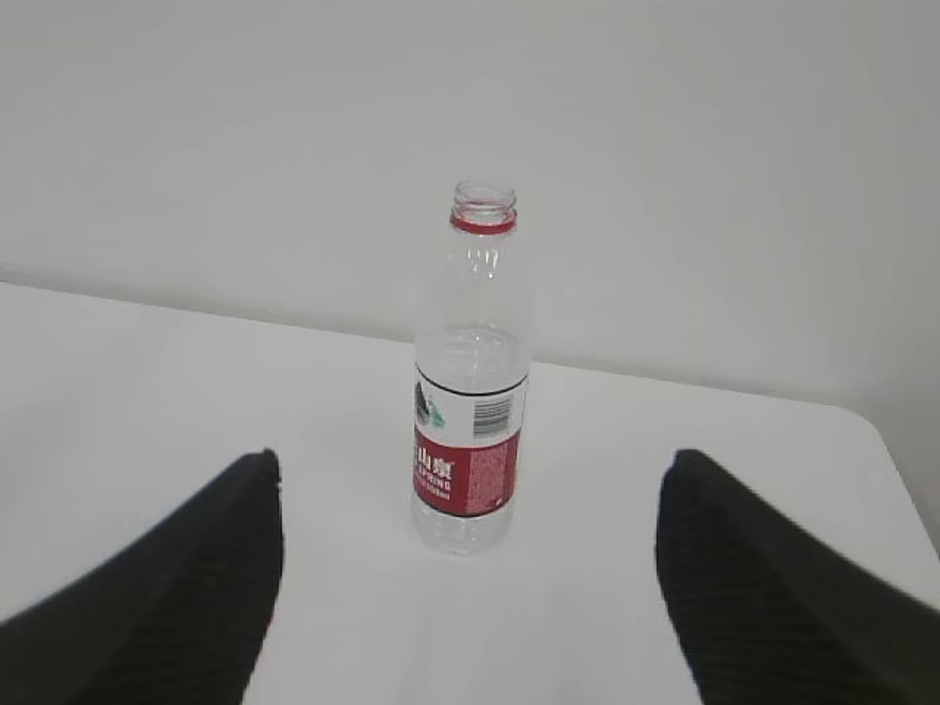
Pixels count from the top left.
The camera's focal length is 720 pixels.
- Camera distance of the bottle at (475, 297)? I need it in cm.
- 34.6 cm
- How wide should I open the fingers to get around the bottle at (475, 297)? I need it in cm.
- 5.7 cm
